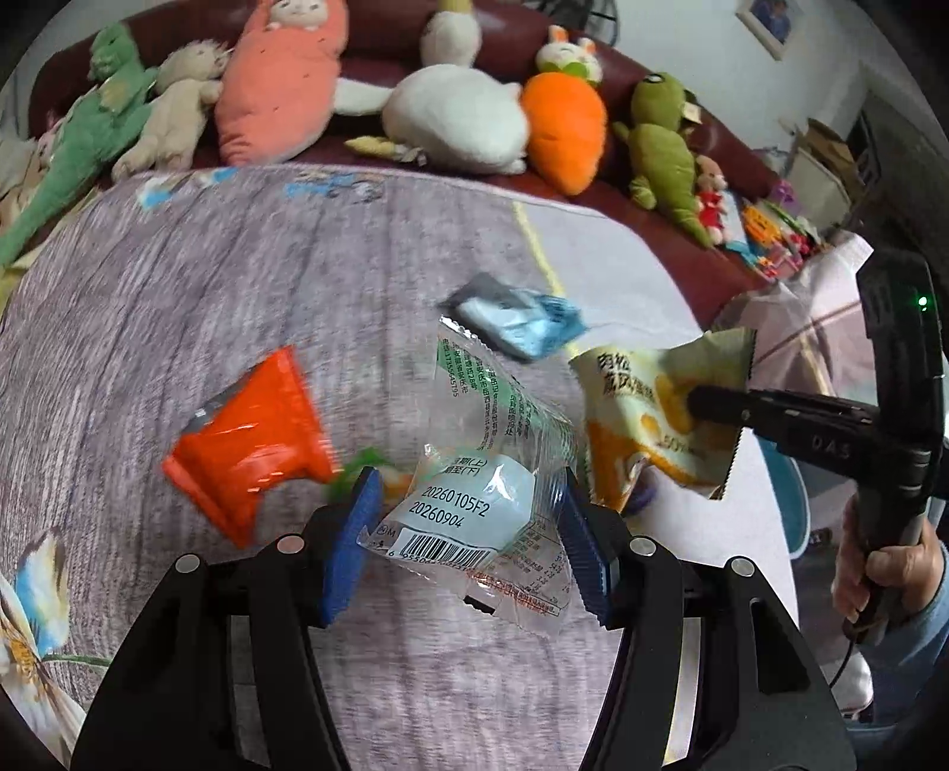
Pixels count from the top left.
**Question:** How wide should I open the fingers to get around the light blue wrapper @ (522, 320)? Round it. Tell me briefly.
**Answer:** About 6 cm across.

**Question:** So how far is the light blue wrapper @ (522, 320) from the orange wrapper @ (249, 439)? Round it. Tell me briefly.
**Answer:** Roughly 21 cm in a straight line.

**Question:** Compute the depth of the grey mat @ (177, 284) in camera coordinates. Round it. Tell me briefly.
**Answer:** Looks like 24 cm.

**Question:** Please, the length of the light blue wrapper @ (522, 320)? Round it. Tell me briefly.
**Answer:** Estimated 11 cm.

